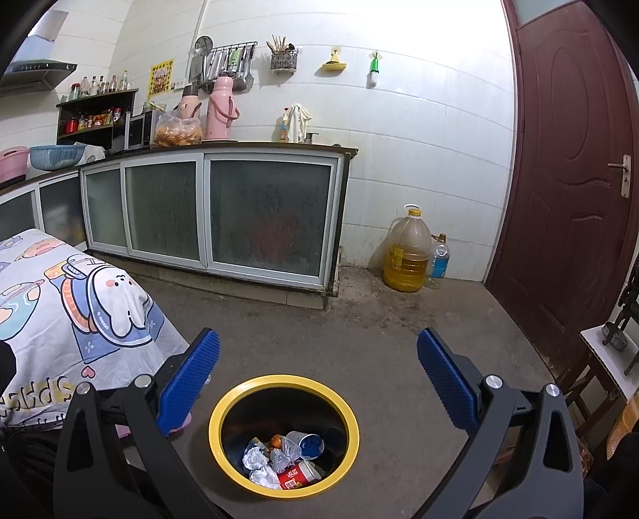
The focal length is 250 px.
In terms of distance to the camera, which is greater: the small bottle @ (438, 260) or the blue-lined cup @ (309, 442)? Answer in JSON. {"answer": "small bottle"}
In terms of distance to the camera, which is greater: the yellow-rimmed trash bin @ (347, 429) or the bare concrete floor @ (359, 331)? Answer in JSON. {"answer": "bare concrete floor"}
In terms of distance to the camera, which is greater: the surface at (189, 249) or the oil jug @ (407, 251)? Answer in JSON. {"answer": "oil jug @ (407, 251)"}
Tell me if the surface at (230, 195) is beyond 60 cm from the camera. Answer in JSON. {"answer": true}
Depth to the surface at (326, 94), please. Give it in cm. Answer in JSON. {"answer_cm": 128.9}
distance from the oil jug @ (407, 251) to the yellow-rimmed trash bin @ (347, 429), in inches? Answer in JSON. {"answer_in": 46.5}
